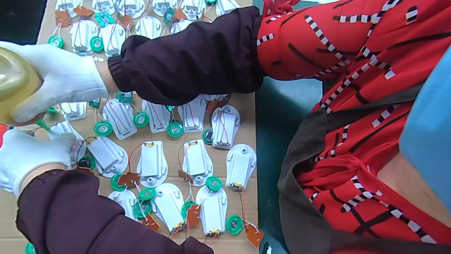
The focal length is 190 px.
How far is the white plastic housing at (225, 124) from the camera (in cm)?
35.4
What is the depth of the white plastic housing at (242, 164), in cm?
34.3
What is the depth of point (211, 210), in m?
0.32
